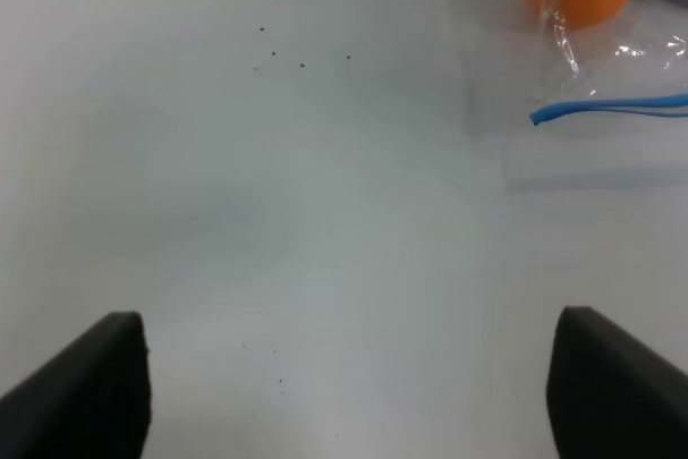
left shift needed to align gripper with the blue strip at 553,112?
No.
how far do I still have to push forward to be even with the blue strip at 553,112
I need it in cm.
About 37.0 cm.
